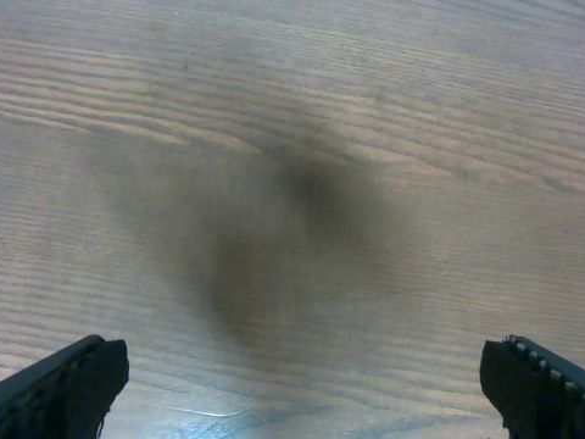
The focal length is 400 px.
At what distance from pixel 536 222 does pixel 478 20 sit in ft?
0.715

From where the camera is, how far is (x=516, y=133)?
0.345 m

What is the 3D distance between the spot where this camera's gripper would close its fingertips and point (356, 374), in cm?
19.1

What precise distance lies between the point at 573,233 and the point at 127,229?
1.156 ft

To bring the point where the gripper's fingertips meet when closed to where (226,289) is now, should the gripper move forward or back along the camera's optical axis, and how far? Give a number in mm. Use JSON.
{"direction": "forward", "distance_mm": 187}

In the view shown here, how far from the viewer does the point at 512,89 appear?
0.362m

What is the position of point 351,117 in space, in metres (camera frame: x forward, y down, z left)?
(0.339, -0.088, -0.051)

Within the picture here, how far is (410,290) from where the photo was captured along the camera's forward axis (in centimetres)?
29.0

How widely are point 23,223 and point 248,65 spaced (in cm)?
21.7

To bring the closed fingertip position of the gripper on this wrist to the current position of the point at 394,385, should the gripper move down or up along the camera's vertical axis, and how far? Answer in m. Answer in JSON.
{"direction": "down", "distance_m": 0.080}

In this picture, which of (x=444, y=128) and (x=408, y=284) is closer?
(x=408, y=284)

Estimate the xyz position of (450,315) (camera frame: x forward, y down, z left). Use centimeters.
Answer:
(28.5, 7.0, -11.6)

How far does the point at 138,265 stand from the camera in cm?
28.4

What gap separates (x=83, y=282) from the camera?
278 millimetres

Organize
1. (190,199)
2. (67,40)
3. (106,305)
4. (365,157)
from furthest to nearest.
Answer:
(67,40)
(365,157)
(190,199)
(106,305)

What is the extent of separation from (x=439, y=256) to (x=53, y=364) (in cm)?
27.5

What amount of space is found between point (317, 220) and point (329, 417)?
138 mm

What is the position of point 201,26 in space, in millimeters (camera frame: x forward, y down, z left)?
(364, -177, 83)

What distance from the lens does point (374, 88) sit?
1.155 feet

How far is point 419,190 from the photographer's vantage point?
1.046 feet

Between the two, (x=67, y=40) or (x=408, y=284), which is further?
(x=67, y=40)

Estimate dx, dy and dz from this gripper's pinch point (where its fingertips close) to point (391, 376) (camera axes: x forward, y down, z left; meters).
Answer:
(0.173, 0.074, -0.066)

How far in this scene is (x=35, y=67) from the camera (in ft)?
1.105

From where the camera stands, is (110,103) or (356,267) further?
(110,103)

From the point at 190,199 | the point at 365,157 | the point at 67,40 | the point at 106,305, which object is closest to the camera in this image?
the point at 106,305

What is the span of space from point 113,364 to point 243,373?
0.617ft

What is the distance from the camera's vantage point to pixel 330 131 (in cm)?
33.3
